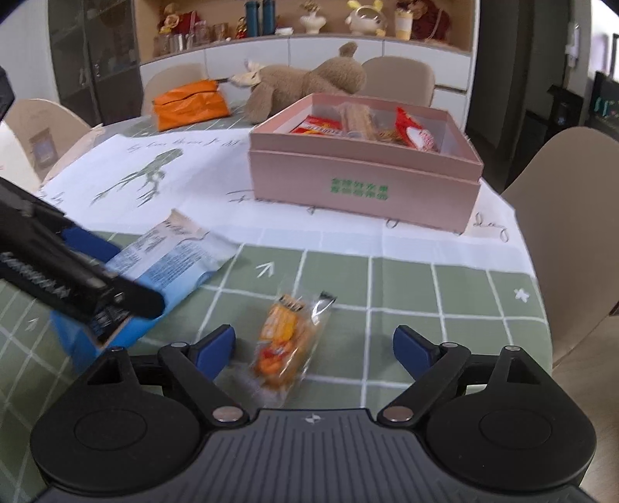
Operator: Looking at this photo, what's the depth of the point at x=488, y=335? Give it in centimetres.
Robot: ~15.7 cm.
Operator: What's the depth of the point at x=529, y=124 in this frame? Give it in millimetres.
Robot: ~1477 mm.
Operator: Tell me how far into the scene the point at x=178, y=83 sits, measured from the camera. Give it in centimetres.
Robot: ~102.7 cm.
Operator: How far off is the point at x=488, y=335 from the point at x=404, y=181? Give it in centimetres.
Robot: ~13.3 cm.
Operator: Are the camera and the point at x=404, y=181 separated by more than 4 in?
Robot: Yes.
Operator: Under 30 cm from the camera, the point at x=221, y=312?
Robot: Yes.
